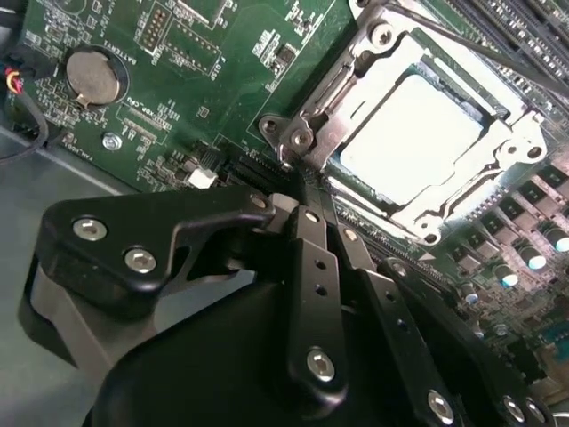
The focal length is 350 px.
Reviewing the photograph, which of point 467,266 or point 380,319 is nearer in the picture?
point 380,319

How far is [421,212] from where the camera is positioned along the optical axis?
0.16 metres

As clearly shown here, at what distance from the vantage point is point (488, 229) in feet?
0.54

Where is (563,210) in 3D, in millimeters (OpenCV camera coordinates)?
(127, -1, 158)

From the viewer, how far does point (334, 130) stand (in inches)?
5.39

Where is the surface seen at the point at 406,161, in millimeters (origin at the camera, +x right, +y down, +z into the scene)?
(50, -20, 142)

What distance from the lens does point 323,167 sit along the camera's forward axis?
0.15 meters

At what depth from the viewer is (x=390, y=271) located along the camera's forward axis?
4.50 inches

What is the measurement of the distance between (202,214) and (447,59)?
103 mm

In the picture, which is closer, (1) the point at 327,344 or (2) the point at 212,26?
(1) the point at 327,344

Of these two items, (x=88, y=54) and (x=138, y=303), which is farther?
(x=88, y=54)

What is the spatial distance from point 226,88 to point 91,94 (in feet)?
0.17

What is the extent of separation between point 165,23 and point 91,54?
3.0 centimetres

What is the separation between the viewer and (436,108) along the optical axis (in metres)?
0.13

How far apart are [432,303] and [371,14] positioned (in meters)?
0.10

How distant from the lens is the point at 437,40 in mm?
122

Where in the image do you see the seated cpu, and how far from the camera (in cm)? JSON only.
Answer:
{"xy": [409, 137], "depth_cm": 13.6}

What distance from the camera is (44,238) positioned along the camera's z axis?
67 mm
